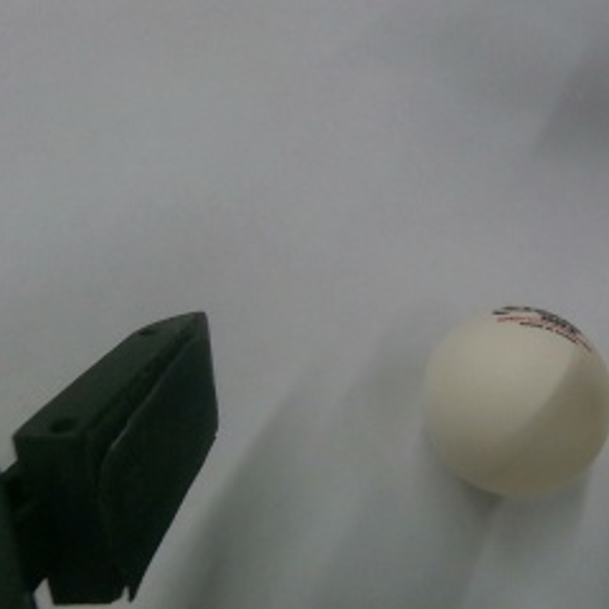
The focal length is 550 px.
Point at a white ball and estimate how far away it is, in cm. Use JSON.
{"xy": [518, 399], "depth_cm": 10.7}
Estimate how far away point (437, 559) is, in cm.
11.7
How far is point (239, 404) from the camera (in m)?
0.13
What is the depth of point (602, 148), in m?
0.23
